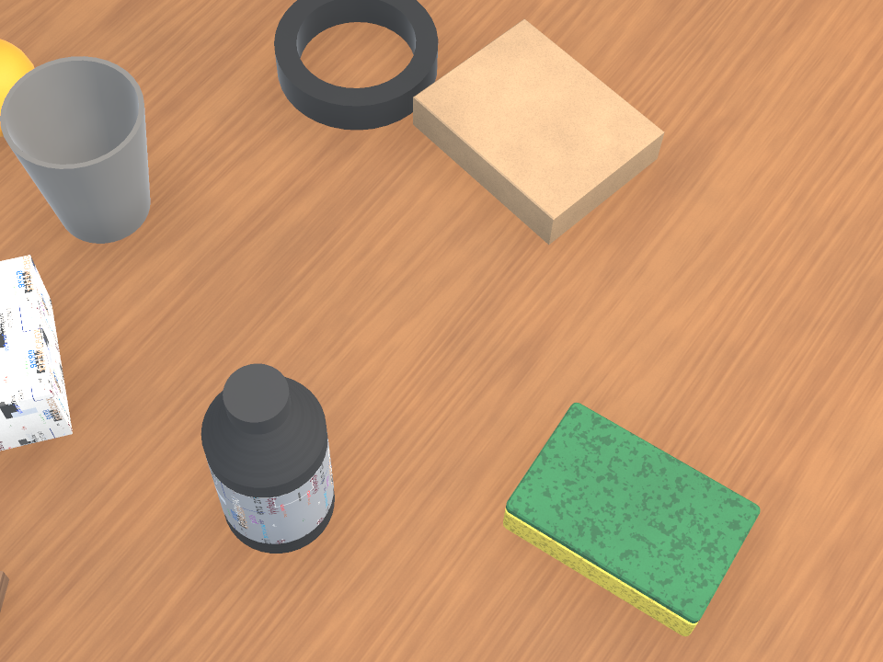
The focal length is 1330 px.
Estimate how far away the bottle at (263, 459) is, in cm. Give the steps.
Physical span ≈ 5.8 cm
Endpoints: (211, 475), (327, 440)
Apparent span = √((327 - 211)² + (475 - 440)²) = 121 px
Distance from the camera = focal length × physical span / apparent span = 1330 × 5.8 / 121 = 63.8 cm
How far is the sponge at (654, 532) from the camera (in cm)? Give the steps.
Physical span ≈ 11.3 cm
Endpoints: (532, 462), (725, 573)
Apparent span = √((725 - 532)² + (573 - 462)²) = 223 px
Distance from the camera = focal length × physical span / apparent span = 1330 × 11.3 / 223 = 67.4 cm
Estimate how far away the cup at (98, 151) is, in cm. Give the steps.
Physical span ≈ 10.7 cm
Endpoints: (39, 65), (144, 219)
Apparent span = √((144 - 39)² + (219 - 65)²) = 186 px
Distance from the camera = focal length × physical span / apparent span = 1330 × 10.7 / 186 = 76.5 cm
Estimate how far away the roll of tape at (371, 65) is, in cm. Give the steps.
Physical span ≈ 10.0 cm
Endpoints: (277, 65), (436, 65)
Apparent span = 436 - 277 = 159 px
Distance from the camera = focal length × physical span / apparent span = 1330 × 10.0 / 159 = 83.6 cm
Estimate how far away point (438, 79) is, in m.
0.829
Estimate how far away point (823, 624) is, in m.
0.694
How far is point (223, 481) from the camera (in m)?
0.635
